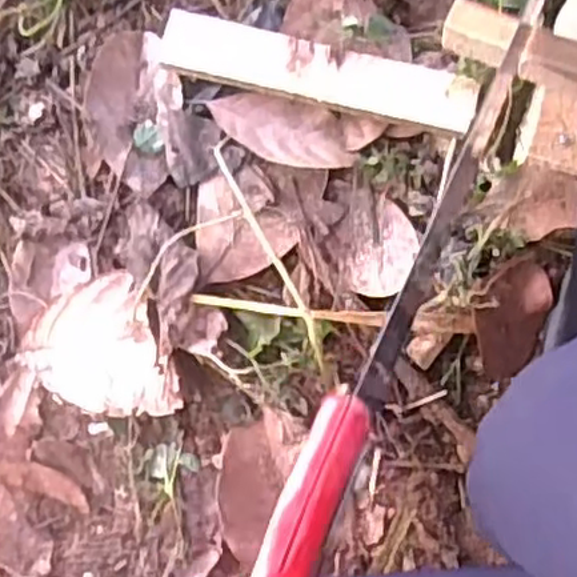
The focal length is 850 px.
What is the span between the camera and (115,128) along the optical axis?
0.500m

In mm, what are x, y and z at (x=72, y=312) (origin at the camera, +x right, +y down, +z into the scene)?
(-129, 14, 512)

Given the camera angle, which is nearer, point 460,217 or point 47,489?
point 460,217

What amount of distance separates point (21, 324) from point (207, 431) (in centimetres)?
13.2

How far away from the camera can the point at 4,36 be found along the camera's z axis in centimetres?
52.2

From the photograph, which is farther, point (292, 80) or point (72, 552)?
point (72, 552)

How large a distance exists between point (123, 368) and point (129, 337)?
0.060ft

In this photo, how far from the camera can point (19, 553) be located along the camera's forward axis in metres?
0.526

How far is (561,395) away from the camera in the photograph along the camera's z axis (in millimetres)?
253

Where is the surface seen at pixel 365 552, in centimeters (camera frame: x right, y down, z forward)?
(4.4, 15.0, 48.9)

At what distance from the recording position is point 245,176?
0.487 m

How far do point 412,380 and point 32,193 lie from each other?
25.6cm

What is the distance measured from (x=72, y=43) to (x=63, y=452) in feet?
0.816

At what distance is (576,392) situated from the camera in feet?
0.824

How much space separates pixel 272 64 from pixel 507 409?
0.280m

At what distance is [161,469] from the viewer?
504mm

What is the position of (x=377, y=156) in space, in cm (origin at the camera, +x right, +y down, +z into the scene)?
(5.0, -7.5, 47.6)

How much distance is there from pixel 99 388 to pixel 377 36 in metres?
0.257

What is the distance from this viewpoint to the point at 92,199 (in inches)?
19.91

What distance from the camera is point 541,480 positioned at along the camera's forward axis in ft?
0.828
